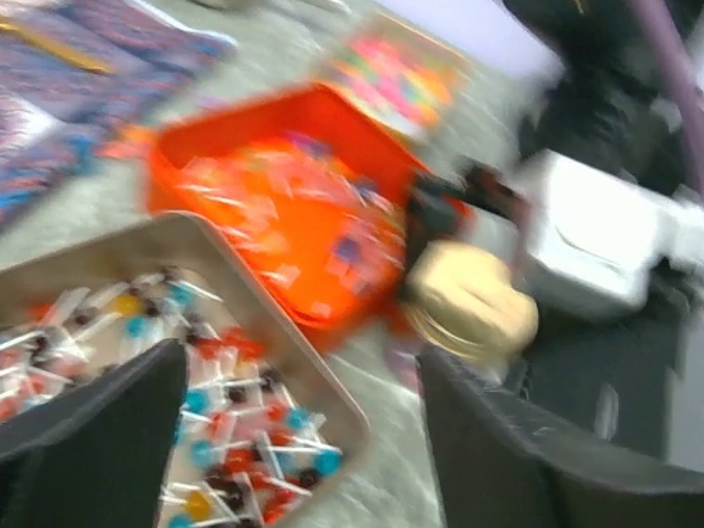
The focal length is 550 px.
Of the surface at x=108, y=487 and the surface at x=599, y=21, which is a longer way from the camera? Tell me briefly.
The surface at x=599, y=21 is the more distant one.
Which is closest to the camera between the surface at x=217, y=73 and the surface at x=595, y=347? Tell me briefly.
The surface at x=595, y=347 is in front.
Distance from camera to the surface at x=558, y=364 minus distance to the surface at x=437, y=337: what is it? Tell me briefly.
Around 8.5 cm deeper.
